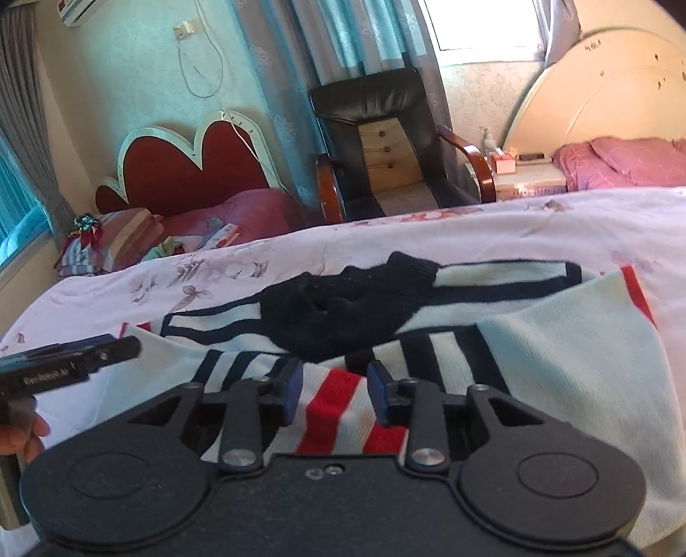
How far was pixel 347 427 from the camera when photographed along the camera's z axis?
0.528 feet

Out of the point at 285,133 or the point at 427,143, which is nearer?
the point at 427,143

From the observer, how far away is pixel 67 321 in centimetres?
42.6

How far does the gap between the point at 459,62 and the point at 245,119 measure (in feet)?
3.375

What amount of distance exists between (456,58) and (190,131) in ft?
4.459

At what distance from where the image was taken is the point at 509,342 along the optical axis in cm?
17.3

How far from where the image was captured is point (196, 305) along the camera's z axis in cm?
33.9

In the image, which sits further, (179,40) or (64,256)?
(64,256)

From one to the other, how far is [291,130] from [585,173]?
4.246ft

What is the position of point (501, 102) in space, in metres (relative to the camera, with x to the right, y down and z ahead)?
(0.764, -0.880, 1.131)

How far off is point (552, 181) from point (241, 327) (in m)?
1.345

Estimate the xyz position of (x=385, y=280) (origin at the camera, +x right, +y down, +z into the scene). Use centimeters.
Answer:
(4.1, -1.1, 25.9)

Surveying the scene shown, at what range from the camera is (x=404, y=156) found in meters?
1.134

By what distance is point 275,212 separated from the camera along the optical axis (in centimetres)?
140.6

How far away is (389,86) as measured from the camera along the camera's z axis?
1.021 metres

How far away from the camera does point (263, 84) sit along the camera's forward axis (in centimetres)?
115.9

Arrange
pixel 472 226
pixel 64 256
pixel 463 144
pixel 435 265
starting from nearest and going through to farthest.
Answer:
pixel 435 265, pixel 472 226, pixel 463 144, pixel 64 256

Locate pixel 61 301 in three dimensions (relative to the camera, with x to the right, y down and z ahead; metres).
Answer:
(-0.570, 0.017, 0.485)

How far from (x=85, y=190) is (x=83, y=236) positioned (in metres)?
0.690

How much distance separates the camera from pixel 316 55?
3.422ft

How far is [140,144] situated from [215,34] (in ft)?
2.466

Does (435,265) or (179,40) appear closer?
(435,265)

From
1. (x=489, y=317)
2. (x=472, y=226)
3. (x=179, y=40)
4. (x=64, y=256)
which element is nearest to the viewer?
(x=489, y=317)
